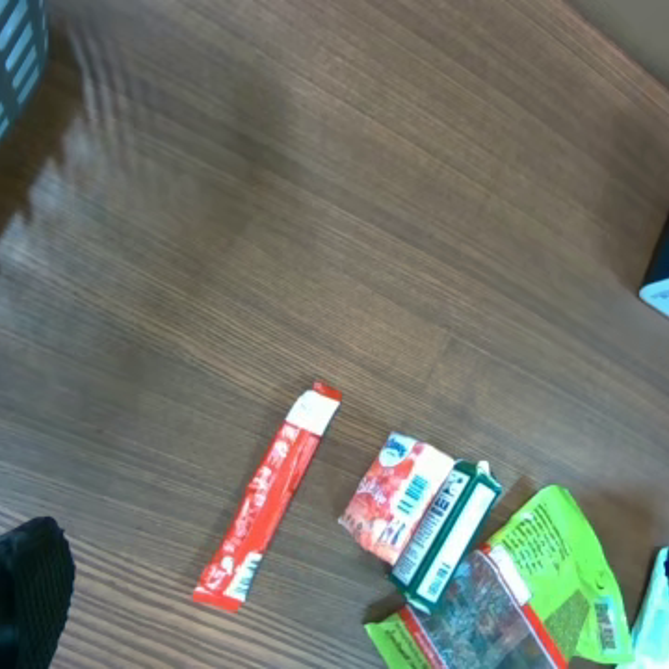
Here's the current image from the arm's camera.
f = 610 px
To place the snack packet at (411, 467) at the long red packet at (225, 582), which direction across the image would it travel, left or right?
left
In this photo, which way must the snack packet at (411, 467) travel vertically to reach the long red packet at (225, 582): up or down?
down
